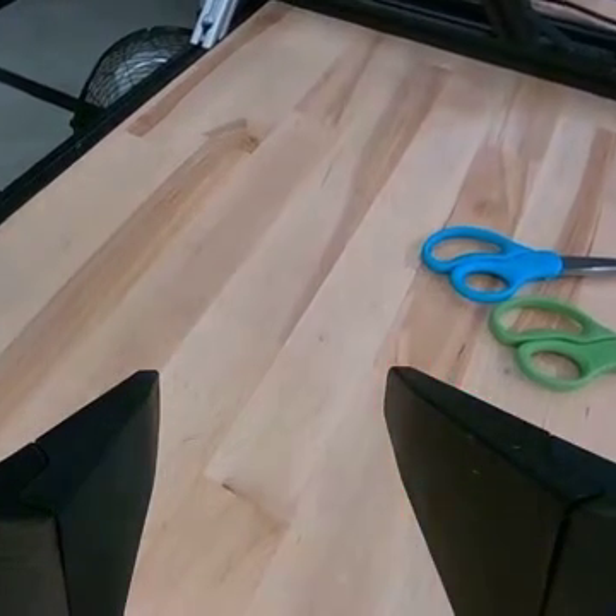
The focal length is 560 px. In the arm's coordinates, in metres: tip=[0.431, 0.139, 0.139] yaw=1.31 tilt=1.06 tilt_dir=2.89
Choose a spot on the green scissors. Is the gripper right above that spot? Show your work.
Green scissors: pixel (603, 353)
Spot straight below the gripper: (266, 587)
Gap right in the image ~ 0.176 m
Gap up in the image ~ 0.106 m
Image right, in the arm's axes = (cos(yaw), sin(yaw)) = (cos(1.31), sin(1.31)) = (0.258, 0.966)
Image up, in the arm's axes = (-sin(yaw), cos(yaw)) = (-0.966, 0.258)
Move = gap right * image right + gap up * image up = 0.176 * (0.258, 0.966) + 0.106 * (-0.966, 0.258) = (-0.057, 0.197) m
Target = tip + move = (0.431, 0.139) + (-0.057, 0.197) = (0.374, 0.336) m
Length of the move = sqrt((-0.057)**2 + 0.197**2) = 0.205 m
Lined up (within 0.02 m)? 0.205 >= 0.02, so no
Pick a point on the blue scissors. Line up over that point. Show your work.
Blue scissors: pixel (519, 264)
Spot straight below the gripper: (266, 587)
Gap right in the image ~ 0.150 m
Gap up in the image ~ 0.165 m
Image right, in the arm's axes = (cos(yaw), sin(yaw)) = (cos(1.31), sin(1.31)) = (0.258, 0.966)
Image up, in the arm's axes = (-sin(yaw), cos(yaw)) = (-0.966, 0.258)
Move = gap right * image right + gap up * image up = 0.150 * (0.258, 0.966) + 0.165 * (-0.966, 0.258) = (-0.121, 0.187) m
Target = tip + move = (0.431, 0.139) + (-0.121, 0.187) = (0.310, 0.326) m
Length of the move = sqrt((-0.121)**2 + 0.187**2) = 0.223 m
Lined up before moving (within 0.02 m)? 0.223 >= 0.02, so no
